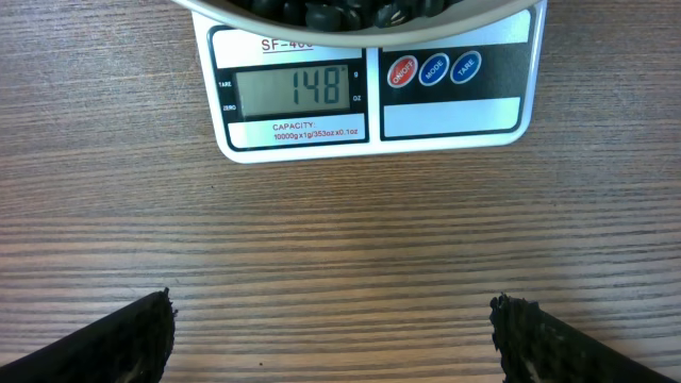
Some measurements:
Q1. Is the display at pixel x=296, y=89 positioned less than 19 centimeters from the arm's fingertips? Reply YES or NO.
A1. YES

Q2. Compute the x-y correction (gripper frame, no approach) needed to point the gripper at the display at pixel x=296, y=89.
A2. 2.0 centimeters left, 4.5 centimeters up

